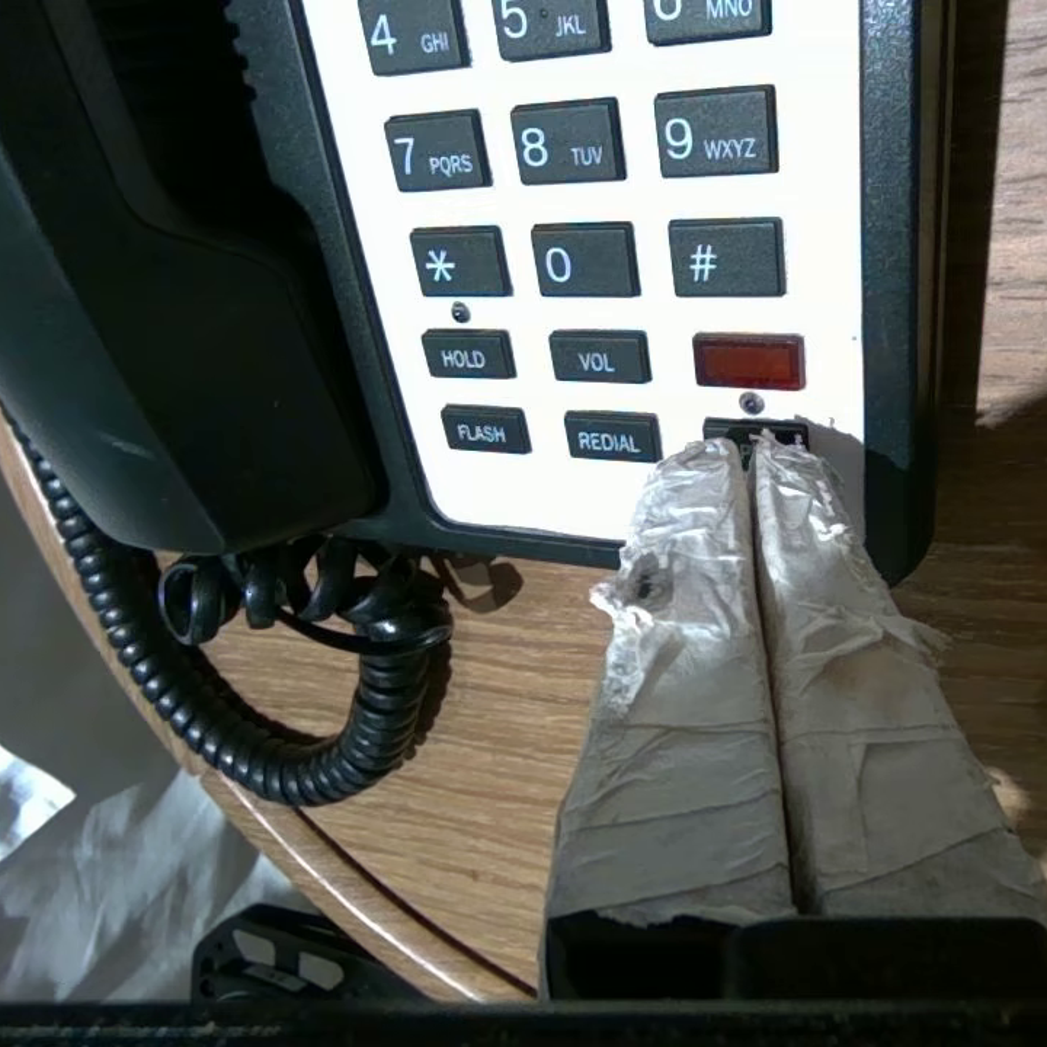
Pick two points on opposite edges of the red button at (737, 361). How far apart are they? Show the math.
Actual size ≈ 1.4 cm
Edges: (693, 360), (802, 363)
Apparent size = √((802 − 693)² + (363 − 360)²) = 109 px
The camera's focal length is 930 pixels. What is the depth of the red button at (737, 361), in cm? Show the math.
Distance from the camera = focal length × actual size ÷ apparent size = 930 × 1.4 ÷ 109 = 11.9 cm
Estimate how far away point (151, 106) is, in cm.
12.0
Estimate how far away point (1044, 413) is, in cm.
14.1
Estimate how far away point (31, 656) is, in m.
0.547
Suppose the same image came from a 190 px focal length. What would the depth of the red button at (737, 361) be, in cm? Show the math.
Distance from the camera = focal length × actual size ÷ apparent size = 190 × 1.4 ÷ 109 = 2.4 cm
